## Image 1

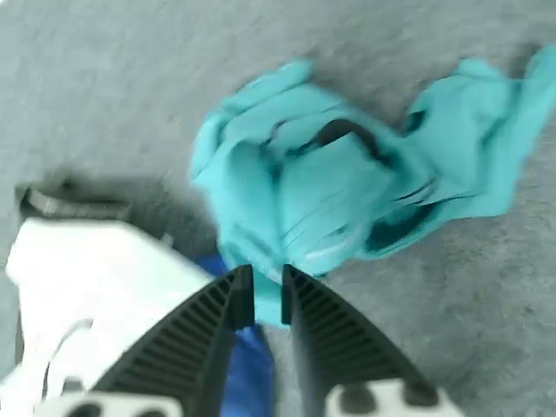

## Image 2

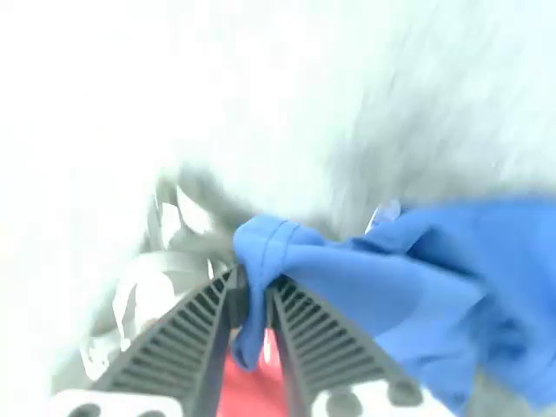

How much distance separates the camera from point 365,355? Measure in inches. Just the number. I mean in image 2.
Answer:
3.4
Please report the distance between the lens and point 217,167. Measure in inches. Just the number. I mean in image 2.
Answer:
13.2
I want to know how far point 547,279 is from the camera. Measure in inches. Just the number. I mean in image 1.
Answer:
10.0
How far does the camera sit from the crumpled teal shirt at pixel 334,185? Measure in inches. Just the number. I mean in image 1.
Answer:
8.3
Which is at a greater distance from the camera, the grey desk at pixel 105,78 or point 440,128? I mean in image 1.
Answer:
grey desk at pixel 105,78
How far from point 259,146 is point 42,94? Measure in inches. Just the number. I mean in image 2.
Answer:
8.8
